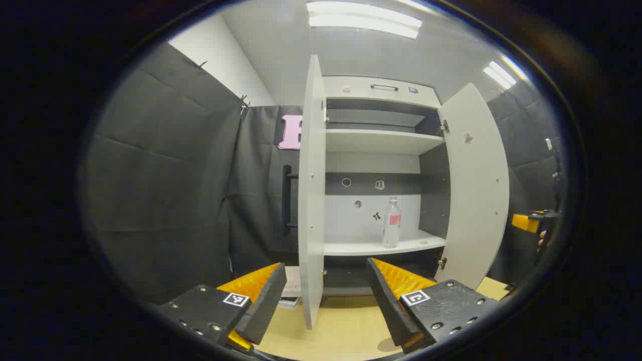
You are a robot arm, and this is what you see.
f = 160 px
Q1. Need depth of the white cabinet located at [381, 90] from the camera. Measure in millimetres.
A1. Approximately 526 mm

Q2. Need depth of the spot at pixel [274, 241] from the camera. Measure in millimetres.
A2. Approximately 923 mm

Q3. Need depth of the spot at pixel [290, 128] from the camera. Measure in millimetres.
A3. Approximately 1116 mm

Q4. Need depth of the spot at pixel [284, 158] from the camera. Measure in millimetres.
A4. Approximately 1066 mm

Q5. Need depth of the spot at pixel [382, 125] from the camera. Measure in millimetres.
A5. Approximately 775 mm

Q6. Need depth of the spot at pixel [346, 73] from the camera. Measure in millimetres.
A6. Approximately 557 mm

